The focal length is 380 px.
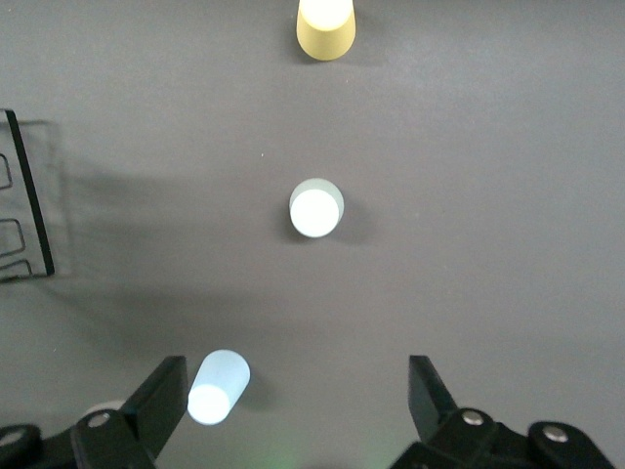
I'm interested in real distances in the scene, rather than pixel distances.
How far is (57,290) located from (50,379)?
0.15 m

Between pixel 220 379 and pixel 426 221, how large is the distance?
0.35m

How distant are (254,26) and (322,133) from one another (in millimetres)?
162

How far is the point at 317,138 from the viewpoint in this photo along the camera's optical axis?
509 millimetres

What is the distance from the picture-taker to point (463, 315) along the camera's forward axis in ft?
1.80

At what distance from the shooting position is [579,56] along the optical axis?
483 millimetres

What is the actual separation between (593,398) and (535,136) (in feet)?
1.32

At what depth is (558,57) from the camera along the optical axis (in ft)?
1.59

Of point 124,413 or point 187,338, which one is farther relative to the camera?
point 187,338

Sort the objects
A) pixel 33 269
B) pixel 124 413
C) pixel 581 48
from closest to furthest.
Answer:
pixel 124 413, pixel 581 48, pixel 33 269

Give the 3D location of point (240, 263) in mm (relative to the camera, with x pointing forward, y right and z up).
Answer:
(543, -107, -39)

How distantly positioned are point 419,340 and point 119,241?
460mm

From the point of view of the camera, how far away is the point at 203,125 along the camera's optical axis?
0.51m

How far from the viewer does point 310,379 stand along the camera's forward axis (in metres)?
0.57

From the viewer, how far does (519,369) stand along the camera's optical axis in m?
0.56

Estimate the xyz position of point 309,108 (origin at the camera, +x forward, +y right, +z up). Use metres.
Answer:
(0.503, -0.008, 0.169)

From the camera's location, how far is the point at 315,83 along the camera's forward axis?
19.57 inches

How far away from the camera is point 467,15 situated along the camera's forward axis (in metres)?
0.48

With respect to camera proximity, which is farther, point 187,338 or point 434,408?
point 187,338

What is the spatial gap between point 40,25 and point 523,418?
34.81 inches

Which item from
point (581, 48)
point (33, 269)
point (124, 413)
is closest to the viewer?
point (124, 413)

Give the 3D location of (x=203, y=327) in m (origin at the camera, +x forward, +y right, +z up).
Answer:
(0.561, -0.166, -0.137)

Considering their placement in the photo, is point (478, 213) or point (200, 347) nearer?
point (478, 213)
